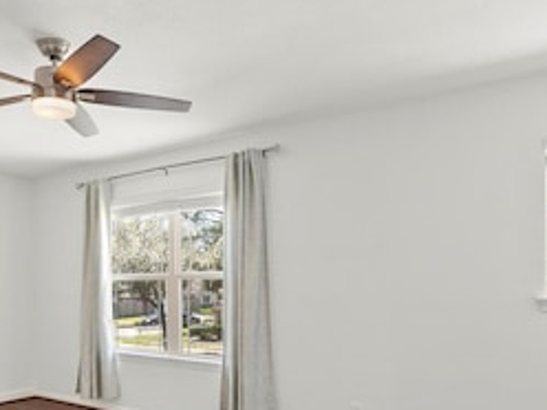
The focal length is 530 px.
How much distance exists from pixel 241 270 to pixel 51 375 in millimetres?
2833

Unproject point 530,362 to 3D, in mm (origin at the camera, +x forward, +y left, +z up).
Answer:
(3220, -1421, -928)

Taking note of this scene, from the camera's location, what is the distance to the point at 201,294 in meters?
4.69

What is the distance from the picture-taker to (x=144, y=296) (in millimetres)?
5006

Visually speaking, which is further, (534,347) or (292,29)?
(534,347)

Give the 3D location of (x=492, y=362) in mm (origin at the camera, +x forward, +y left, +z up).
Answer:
(3314, -1259, -963)

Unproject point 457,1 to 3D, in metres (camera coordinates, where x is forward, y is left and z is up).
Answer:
(2.53, -0.74, 0.83)

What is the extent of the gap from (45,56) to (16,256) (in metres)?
3.65

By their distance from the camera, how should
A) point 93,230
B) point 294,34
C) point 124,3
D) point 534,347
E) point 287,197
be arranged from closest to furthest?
point 124,3 < point 294,34 < point 534,347 < point 287,197 < point 93,230

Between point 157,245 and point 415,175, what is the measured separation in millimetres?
2468

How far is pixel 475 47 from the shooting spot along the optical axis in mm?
3004

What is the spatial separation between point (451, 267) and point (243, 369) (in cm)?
165

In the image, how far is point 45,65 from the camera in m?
2.63

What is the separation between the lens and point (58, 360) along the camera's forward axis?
5347mm

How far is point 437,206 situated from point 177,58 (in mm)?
1867

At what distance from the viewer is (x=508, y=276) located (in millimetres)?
3341

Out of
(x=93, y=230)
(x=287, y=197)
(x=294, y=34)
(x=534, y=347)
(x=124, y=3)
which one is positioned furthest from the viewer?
(x=93, y=230)

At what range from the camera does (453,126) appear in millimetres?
3612

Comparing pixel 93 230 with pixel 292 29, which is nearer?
pixel 292 29

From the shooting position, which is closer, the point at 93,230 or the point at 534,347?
the point at 534,347

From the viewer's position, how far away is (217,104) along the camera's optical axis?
3.66 metres

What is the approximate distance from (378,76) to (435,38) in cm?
50

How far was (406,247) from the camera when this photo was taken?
365 centimetres
